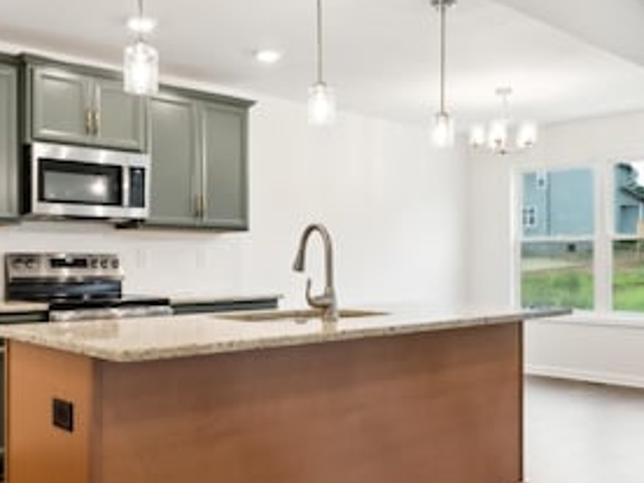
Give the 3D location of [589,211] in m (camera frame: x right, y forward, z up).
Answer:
(2.41, 6.88, 0.27)

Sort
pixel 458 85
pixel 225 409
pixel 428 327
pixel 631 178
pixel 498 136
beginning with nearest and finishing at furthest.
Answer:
pixel 225 409, pixel 428 327, pixel 498 136, pixel 458 85, pixel 631 178

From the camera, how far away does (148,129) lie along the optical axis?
4.51 m

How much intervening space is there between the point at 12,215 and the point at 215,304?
135cm

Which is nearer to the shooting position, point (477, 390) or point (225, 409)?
point (225, 409)

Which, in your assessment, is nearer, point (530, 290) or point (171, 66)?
point (171, 66)

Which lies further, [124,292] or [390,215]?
[390,215]

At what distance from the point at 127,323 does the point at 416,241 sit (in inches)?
185

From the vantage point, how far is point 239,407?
238 centimetres

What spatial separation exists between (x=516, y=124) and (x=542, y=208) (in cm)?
106

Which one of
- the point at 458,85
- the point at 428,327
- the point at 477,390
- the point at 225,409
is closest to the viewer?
the point at 225,409

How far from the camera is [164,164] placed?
4.62 meters

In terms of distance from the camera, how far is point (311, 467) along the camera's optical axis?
2635mm

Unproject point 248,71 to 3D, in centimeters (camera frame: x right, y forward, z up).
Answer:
(-51, 494, 114)

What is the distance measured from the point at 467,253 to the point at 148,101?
4.14 meters

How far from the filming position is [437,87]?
18.0 feet

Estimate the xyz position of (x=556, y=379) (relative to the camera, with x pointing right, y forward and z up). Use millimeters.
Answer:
(2120, 6832, -1265)

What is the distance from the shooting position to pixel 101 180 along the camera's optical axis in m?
4.26

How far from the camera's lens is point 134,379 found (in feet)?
6.88

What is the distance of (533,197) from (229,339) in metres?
5.72

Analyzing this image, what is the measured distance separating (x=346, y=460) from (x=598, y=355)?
458 cm

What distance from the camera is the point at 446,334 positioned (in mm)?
3261

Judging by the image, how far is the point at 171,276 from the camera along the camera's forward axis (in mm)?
4976
